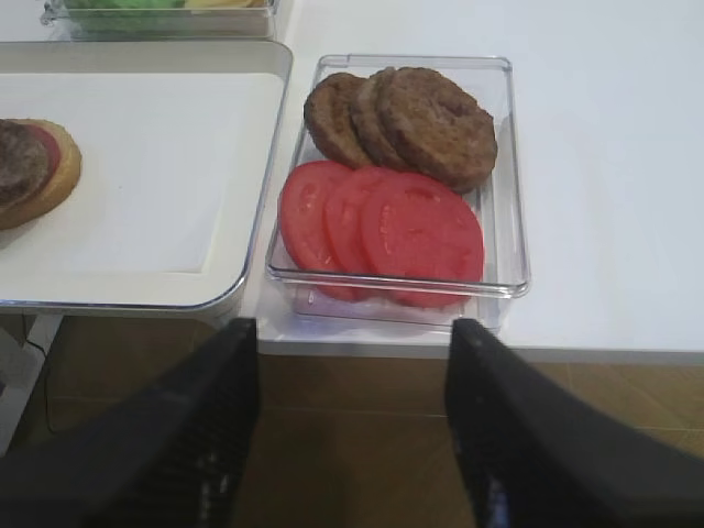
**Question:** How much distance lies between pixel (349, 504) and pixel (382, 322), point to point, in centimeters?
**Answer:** 87.4 cm.

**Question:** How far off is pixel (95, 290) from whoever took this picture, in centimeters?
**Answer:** 32.6 cm.

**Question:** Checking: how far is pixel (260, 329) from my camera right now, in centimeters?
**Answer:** 30.9 cm.

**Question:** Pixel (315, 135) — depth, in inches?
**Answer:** 13.0 in.

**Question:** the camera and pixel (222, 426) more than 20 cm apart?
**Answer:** Nope.

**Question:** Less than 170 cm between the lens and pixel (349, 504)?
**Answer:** Yep.

